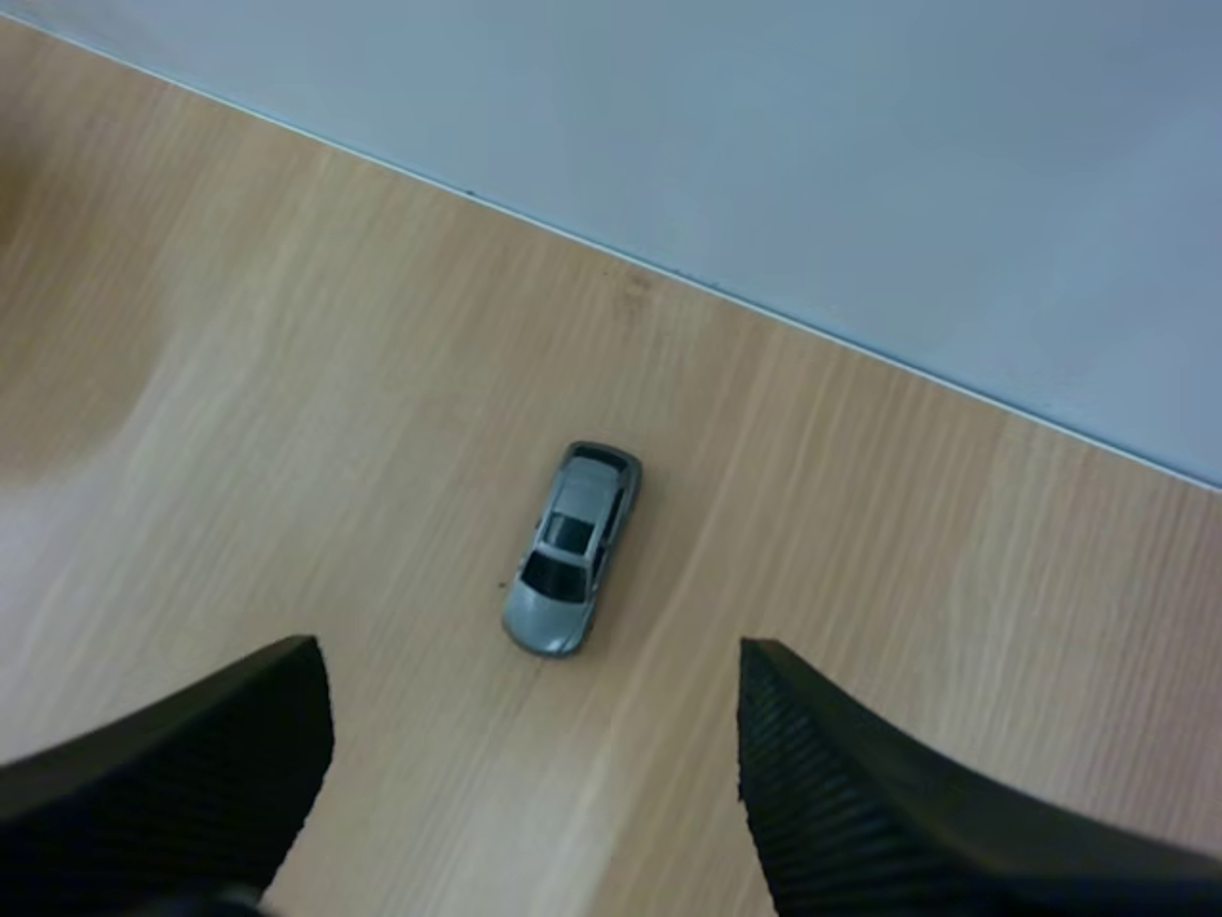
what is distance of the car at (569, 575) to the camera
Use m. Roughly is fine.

0.22 meters

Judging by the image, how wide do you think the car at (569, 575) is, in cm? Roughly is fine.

2 centimeters

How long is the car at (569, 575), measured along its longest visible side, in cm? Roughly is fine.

7 centimeters

